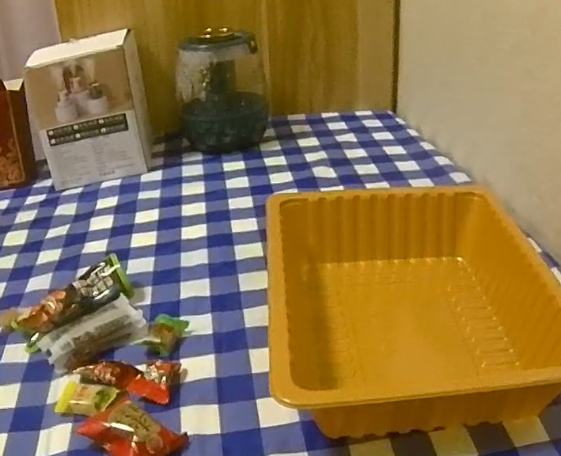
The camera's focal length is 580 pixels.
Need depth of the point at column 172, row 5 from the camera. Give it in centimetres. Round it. 82 centimetres
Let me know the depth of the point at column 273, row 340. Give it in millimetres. 365 millimetres
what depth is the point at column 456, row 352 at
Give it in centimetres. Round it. 43 centimetres
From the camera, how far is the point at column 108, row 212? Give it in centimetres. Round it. 69 centimetres
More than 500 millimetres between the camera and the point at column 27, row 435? no
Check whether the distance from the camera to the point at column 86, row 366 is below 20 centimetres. no
